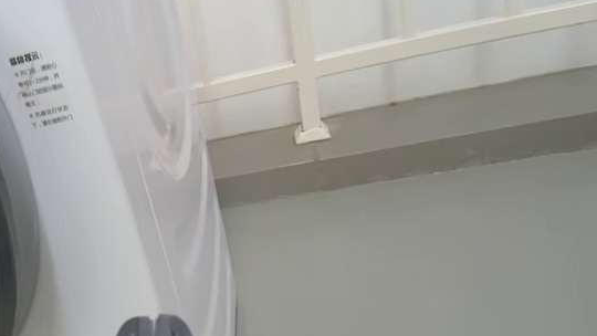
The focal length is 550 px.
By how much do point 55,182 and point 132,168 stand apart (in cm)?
5.5

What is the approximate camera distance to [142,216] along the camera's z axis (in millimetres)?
379

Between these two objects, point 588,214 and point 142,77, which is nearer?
point 142,77

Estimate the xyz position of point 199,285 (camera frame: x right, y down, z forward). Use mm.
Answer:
(-96, 119, 540)

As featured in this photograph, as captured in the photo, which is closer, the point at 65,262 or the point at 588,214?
the point at 65,262

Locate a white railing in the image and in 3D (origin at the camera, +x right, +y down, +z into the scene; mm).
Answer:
[447,35], at (268, -244, 1183)

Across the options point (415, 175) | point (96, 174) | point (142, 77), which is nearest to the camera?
point (96, 174)

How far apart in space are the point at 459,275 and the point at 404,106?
0.539 m

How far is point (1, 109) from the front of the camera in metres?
0.313

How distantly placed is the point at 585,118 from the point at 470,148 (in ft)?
0.622

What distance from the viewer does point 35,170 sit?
33.7 centimetres

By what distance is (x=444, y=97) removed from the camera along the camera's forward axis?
133.2 centimetres

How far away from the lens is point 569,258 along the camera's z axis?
2.907ft

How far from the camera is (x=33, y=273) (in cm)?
34.1

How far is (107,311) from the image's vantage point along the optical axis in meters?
0.385

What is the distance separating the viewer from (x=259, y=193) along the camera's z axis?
45.25 inches

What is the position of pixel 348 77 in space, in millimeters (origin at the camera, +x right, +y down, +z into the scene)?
(100, -190, 1288)

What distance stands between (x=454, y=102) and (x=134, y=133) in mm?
1012
